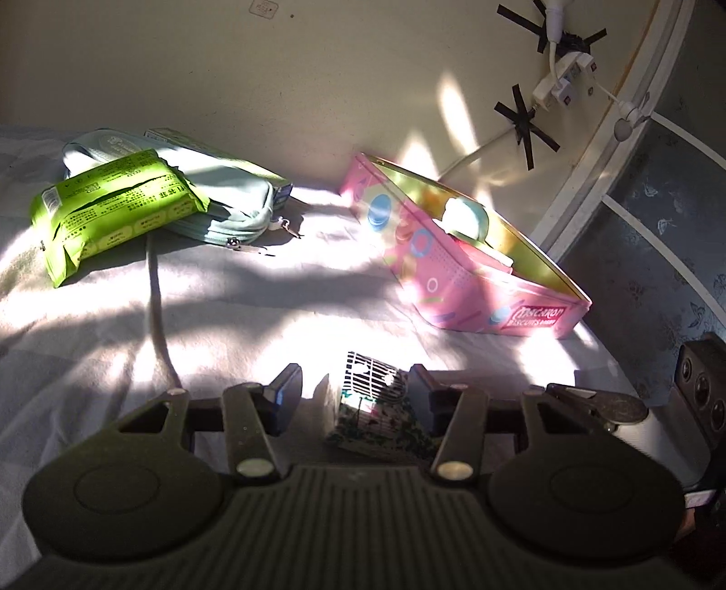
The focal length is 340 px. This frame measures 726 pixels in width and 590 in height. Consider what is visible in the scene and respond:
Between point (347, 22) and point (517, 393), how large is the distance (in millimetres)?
480

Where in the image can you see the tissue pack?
(371, 408)

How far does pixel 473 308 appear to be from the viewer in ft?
0.96

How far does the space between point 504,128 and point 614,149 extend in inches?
14.36

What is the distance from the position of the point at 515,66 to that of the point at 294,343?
58.7 cm

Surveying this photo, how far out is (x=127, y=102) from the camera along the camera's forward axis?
1.026 ft

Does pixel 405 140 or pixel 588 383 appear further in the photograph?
pixel 405 140

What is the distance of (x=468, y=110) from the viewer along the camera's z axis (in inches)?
19.45

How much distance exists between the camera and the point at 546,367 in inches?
13.30

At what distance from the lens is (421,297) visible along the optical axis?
30.4cm

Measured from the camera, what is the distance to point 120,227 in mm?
176

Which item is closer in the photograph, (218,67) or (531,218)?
(218,67)

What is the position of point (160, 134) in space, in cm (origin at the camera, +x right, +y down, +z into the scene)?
(-22.7, -18.4, 31.7)

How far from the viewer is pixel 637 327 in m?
0.56

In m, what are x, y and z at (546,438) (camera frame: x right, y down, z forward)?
(0.045, 0.034, 0.065)

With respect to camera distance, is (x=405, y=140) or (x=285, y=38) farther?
(x=405, y=140)

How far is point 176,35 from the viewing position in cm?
28.1

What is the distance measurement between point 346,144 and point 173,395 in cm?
46.9
